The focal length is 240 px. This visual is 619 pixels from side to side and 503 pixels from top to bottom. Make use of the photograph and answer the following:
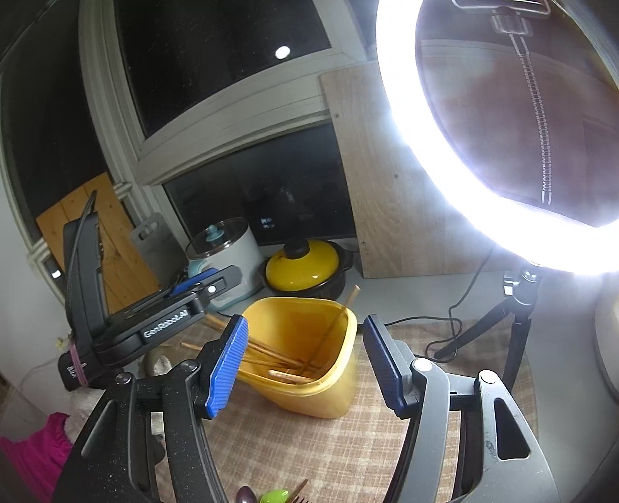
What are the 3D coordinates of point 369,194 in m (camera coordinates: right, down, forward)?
(0.113, -0.110, 0.399)

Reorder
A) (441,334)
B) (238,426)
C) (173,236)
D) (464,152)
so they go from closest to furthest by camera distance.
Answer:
1. (464,152)
2. (238,426)
3. (441,334)
4. (173,236)

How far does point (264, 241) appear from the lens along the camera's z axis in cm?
68.9

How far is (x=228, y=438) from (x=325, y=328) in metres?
0.23

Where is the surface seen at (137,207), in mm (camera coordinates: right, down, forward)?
(-547, -162, 626)

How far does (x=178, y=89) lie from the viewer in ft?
1.38

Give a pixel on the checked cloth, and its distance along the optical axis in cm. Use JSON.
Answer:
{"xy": [310, 437], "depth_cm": 25.1}

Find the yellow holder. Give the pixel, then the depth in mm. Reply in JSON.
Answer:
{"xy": [341, 387], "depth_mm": 218}

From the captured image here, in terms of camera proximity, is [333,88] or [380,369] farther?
[333,88]

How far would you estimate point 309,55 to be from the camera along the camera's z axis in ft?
1.03

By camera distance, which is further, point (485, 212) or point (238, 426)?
point (238, 426)

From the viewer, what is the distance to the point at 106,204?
19.53 inches

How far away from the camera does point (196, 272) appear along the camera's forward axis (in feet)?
1.50

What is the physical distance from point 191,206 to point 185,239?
13.2 centimetres

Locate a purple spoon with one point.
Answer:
(246,495)

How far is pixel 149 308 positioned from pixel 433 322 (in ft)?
1.26

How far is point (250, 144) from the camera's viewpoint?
0.50 meters

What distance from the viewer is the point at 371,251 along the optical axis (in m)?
0.45

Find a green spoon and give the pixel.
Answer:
(276, 496)

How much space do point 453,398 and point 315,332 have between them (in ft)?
0.78

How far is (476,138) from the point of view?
122 millimetres
